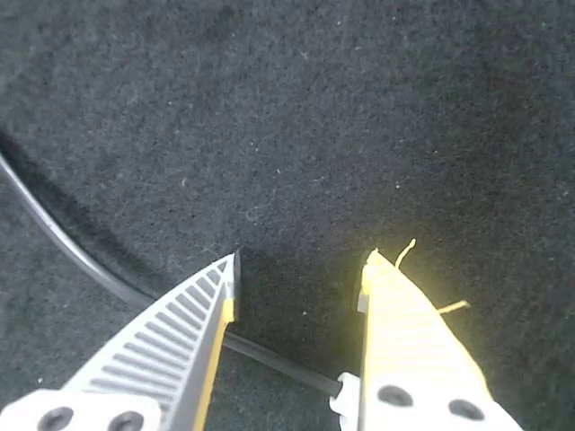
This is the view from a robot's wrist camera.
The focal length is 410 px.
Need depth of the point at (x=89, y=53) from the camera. 126 mm
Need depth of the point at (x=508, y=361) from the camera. 140 mm
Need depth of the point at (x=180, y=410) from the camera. 74 mm
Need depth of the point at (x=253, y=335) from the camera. 136 mm
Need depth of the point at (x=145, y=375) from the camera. 79 mm
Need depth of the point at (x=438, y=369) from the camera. 82 mm
